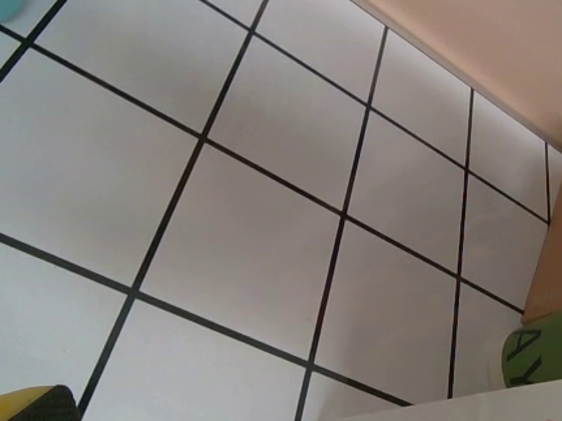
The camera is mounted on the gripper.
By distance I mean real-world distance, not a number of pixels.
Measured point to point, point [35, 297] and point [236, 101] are 0.163 m apart.
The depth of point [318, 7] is 0.402 m.
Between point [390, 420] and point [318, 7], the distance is 0.312 m.
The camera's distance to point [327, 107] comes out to 0.362 m.
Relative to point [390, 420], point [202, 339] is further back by 0.044 m.
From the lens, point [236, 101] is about 0.325 m away.
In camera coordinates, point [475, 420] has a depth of 0.171 m.
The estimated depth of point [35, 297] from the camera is 0.228 m.
